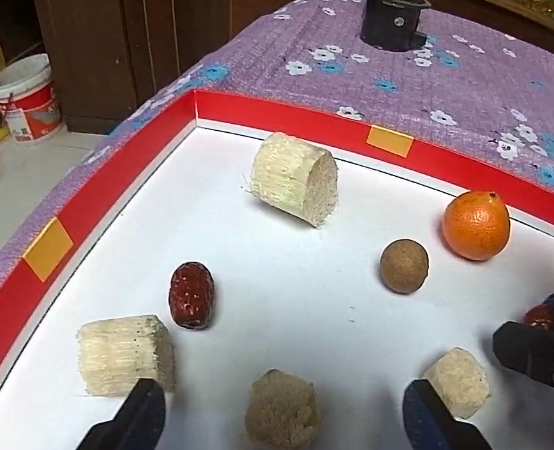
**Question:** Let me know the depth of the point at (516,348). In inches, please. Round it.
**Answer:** The camera is 5 in from the point at (516,348).

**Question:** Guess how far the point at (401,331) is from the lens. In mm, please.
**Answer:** Its depth is about 152 mm.

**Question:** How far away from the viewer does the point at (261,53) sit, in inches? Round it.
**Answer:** Somewhere near 13 in.

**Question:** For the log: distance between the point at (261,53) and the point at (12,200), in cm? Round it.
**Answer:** Straight line: 136 cm.

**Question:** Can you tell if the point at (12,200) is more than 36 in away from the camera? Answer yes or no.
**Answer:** yes

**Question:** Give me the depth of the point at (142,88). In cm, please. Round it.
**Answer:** Maybe 136 cm.

